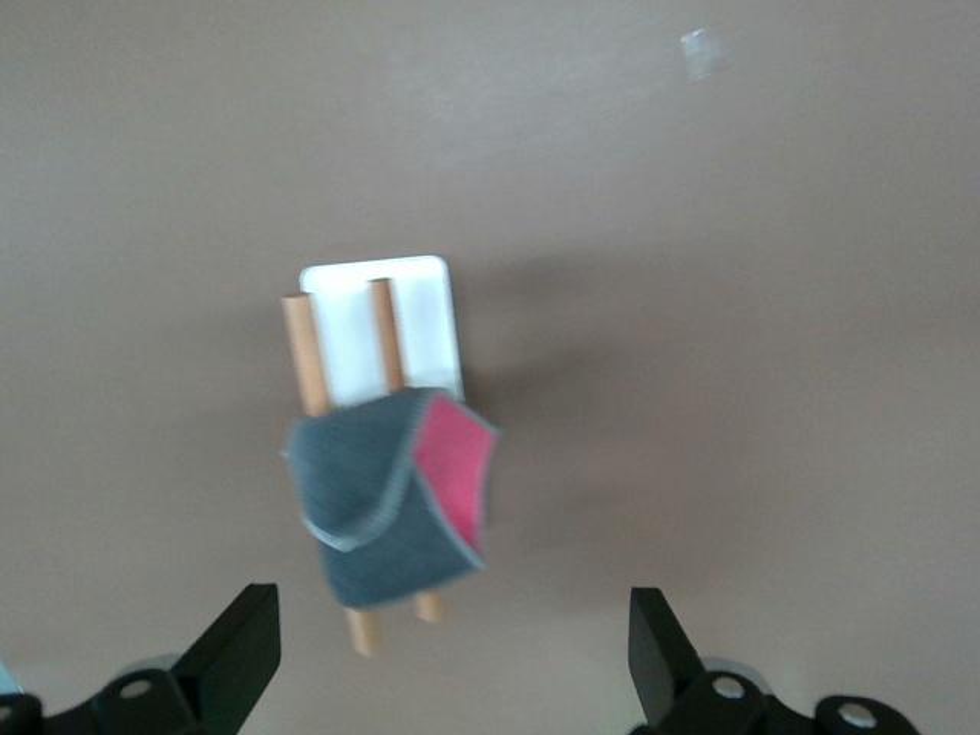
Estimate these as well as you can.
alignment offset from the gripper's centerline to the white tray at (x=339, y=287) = Left: 10.5 cm, up: 10.2 cm
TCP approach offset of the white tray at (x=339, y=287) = 28.4 cm
